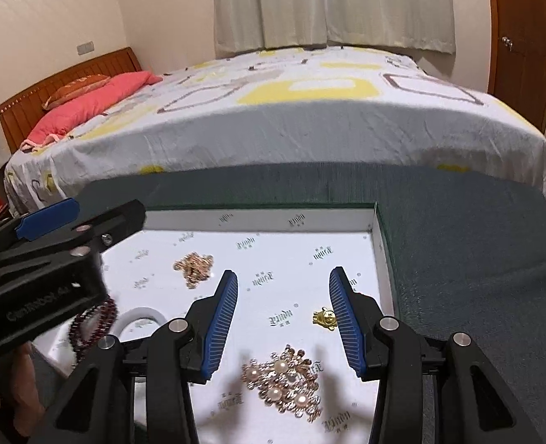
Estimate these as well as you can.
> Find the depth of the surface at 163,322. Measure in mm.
approx. 192 mm
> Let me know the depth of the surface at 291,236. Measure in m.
approx. 0.250 m
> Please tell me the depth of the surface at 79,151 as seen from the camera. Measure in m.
approx. 0.545 m
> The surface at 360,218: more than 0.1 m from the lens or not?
yes
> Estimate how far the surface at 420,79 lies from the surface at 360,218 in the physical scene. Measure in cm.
approx. 52.3 cm
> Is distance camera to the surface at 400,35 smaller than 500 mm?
no
